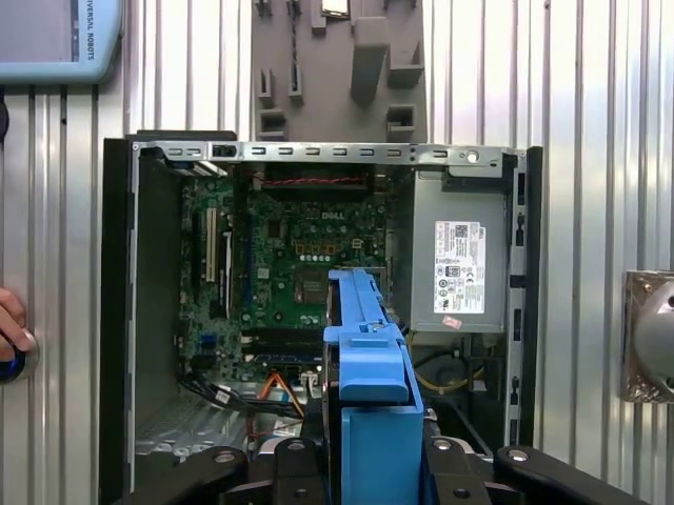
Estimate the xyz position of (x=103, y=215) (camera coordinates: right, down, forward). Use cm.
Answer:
(-18.9, -3.4, 33.9)

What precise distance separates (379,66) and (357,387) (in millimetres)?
386

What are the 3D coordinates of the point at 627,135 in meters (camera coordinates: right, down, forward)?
(0.360, -0.150, 0.508)

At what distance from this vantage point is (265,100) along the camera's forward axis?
19.33 inches

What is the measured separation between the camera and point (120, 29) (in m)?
0.495

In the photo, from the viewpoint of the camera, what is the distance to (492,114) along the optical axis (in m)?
0.511

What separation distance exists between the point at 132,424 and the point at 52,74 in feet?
1.355

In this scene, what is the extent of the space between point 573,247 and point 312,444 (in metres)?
0.503

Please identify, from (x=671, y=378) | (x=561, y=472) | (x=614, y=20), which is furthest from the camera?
(x=614, y=20)

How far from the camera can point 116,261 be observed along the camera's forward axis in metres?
0.341

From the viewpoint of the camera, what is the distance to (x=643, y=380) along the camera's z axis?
49.8 centimetres

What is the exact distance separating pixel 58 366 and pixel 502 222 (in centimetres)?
54.5

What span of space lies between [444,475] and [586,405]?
0.526m

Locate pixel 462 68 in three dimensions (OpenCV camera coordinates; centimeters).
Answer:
(15.8, -23.2, 51.1)

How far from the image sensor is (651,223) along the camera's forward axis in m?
0.509

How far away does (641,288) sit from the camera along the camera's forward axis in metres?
0.498

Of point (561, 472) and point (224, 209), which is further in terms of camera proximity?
point (224, 209)

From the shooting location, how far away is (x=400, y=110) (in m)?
0.473

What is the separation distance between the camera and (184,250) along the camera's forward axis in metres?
0.497

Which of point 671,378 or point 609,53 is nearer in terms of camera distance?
point 671,378

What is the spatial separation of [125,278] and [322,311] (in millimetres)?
224

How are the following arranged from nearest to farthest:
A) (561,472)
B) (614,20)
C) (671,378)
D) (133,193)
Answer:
(561,472) < (133,193) < (671,378) < (614,20)

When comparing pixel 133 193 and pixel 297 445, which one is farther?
pixel 133 193
